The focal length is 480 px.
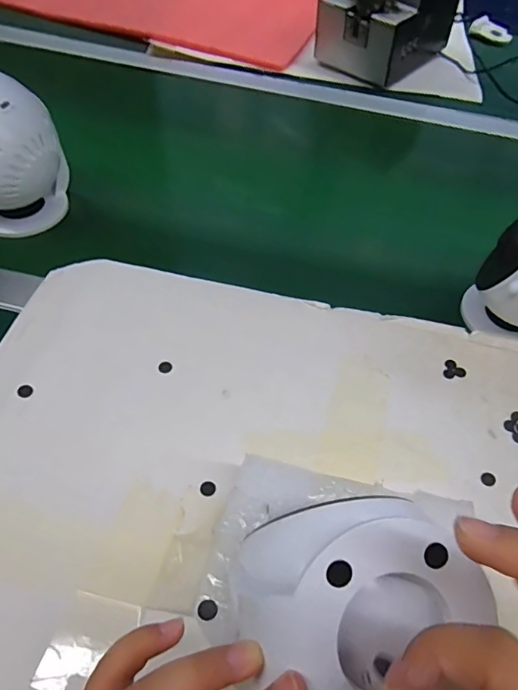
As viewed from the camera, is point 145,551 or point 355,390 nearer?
point 145,551

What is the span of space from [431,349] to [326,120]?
3.368ft

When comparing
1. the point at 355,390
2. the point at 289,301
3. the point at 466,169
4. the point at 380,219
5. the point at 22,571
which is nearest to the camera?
the point at 22,571

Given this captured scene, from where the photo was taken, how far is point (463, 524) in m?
0.14

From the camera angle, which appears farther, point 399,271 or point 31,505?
point 399,271

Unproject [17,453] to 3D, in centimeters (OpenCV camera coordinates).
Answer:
(-16.5, 7.5, 33.6)

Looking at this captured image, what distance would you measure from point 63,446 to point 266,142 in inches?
45.28

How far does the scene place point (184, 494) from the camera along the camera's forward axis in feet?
1.05

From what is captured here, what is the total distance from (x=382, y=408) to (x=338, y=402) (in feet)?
0.11

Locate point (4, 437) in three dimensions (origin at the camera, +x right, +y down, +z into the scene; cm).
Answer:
(-17.6, 6.6, 34.3)

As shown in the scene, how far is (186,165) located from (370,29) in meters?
0.77

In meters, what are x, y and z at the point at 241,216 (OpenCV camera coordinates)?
(-0.047, -0.378, 1.461)

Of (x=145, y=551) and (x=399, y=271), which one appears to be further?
(x=399, y=271)

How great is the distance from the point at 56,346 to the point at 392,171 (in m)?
1.12

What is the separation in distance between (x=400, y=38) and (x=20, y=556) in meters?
0.72

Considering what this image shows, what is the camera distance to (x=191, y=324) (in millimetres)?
406

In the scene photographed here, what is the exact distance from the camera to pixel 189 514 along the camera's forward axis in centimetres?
31.0

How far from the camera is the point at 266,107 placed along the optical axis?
125.0 cm

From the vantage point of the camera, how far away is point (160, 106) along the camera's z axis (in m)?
1.22

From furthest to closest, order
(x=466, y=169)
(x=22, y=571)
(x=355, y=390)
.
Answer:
(x=466, y=169) > (x=355, y=390) > (x=22, y=571)

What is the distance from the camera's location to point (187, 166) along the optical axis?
1.36 meters

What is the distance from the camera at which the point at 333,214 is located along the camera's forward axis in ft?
4.57

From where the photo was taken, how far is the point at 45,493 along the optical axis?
0.32 metres
